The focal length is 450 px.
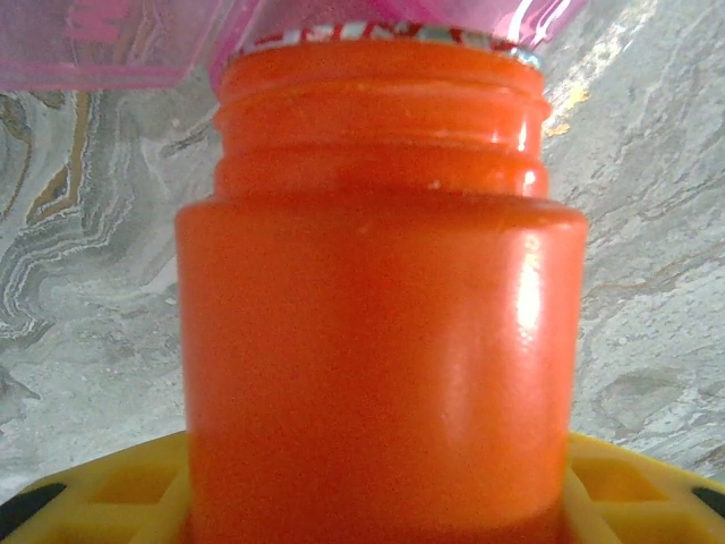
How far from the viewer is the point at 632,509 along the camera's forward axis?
0.191 feet

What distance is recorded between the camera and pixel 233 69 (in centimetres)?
5.8

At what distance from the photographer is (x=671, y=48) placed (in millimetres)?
88

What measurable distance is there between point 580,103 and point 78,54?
104 mm

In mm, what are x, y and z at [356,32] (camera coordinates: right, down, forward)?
(-1, -28, 51)

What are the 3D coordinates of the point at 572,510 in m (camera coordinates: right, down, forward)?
(0.028, 0.032, 0.060)

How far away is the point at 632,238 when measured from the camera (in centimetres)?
11.5

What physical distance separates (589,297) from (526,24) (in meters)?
0.077

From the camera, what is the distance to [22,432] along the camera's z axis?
0.167m

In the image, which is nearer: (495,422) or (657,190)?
(495,422)

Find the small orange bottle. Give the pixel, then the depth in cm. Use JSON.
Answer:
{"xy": [380, 340], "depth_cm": 5.1}

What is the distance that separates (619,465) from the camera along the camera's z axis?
6.8 cm

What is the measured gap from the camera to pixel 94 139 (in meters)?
0.099

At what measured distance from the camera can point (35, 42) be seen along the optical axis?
87mm

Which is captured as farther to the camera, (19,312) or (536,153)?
(19,312)

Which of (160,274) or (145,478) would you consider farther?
(160,274)

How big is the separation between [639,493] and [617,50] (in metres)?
0.081
